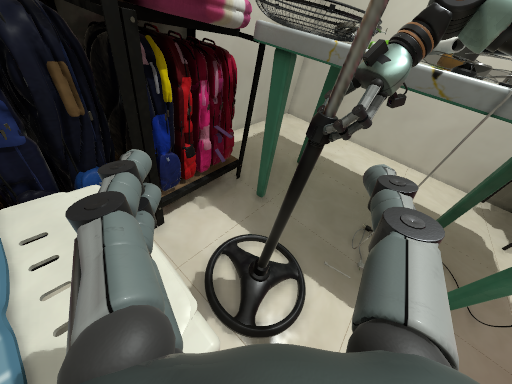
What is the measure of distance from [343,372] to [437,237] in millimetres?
65

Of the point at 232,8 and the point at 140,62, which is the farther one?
the point at 232,8

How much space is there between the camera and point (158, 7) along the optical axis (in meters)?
0.503

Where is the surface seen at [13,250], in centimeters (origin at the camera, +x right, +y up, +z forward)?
(-32.3, -7.8, 26.4)

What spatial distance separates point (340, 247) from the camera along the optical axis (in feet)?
3.177

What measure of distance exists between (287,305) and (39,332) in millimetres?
660

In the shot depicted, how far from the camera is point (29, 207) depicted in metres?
0.314

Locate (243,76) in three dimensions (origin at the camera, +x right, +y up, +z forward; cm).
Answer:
(-9.1, 84.1, 144.5)

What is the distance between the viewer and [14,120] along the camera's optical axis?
1.344ft

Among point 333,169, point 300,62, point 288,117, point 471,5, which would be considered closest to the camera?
point 471,5

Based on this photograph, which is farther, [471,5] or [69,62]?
[69,62]

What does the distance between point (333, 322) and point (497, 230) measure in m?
1.580

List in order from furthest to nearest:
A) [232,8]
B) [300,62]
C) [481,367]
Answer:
[300,62], [481,367], [232,8]

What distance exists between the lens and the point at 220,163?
1.079 metres

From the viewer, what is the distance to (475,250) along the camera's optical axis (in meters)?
1.169

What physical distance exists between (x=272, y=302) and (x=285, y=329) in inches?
3.61

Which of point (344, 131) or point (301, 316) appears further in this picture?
point (301, 316)

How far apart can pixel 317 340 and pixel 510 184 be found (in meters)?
2.094

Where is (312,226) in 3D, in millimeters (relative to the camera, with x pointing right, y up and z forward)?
(295, -180, 1036)

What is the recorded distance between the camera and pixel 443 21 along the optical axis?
274 millimetres

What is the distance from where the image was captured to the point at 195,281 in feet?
2.322

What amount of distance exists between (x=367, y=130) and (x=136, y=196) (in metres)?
2.292

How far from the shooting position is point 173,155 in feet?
2.444
